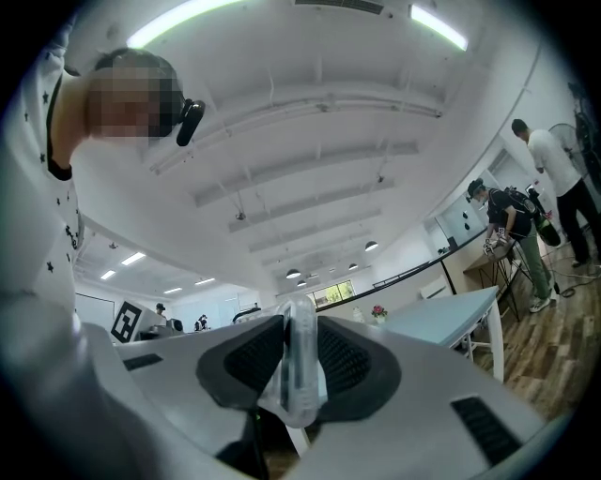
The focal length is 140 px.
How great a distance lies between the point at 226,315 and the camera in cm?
482.1

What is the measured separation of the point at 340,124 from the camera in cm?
206.9

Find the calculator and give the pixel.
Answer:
(300, 346)

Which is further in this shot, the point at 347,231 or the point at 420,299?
the point at 347,231

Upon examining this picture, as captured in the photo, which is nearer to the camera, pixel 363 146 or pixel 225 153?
pixel 225 153

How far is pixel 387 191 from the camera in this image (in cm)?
433.0

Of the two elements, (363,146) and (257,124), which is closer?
(257,124)

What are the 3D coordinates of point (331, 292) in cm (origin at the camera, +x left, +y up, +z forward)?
(-156.9, -244.7, 679.0)

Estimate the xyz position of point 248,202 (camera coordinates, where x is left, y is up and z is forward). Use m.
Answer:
(1.270, 1.007, 3.251)

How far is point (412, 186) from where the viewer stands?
11.291ft

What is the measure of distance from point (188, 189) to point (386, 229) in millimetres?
6679

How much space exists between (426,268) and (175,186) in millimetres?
3964

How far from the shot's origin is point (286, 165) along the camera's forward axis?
2648 mm

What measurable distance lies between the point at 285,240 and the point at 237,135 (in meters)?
3.822

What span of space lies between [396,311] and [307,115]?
2.697 meters

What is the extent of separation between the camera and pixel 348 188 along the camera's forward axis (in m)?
3.906

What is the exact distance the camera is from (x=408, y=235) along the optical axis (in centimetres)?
441.6

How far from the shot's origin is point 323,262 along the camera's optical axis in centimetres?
743.3
